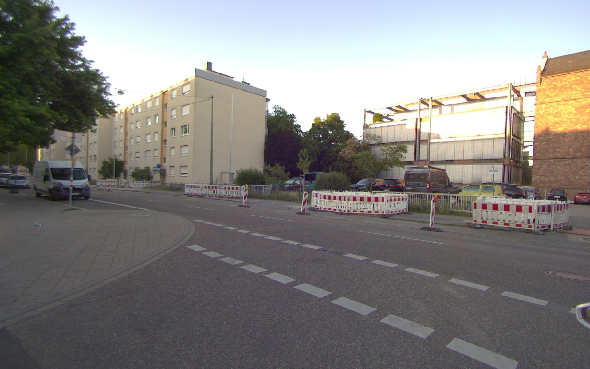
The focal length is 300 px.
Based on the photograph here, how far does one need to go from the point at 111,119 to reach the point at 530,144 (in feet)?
258

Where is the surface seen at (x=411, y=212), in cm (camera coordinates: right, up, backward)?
(605, -128, -1607)

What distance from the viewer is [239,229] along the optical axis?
8.25 m

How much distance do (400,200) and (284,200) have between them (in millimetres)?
8917

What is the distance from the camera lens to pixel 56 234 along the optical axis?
7.02 metres

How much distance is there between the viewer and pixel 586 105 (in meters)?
40.1

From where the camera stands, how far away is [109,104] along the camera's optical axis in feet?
63.5

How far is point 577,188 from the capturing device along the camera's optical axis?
113 ft

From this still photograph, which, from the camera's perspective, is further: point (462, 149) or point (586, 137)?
point (462, 149)

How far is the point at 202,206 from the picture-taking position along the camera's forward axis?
15.9 m

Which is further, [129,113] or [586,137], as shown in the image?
[129,113]

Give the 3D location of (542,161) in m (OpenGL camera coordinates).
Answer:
(35.09, 3.43, -43.24)

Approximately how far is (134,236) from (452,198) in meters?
18.0

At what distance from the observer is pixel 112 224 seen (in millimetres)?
8516

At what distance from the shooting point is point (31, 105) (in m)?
13.4

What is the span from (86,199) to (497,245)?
1950cm

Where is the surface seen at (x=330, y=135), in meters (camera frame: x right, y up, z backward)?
(6.35, 9.46, -58.16)

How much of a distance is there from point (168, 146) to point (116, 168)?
15.4 meters

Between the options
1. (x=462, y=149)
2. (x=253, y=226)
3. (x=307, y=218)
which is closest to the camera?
(x=253, y=226)

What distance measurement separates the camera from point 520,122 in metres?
49.0

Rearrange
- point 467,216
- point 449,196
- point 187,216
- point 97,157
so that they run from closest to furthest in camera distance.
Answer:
point 187,216, point 467,216, point 449,196, point 97,157

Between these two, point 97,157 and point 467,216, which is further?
point 97,157

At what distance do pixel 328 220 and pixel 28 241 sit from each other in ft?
29.6
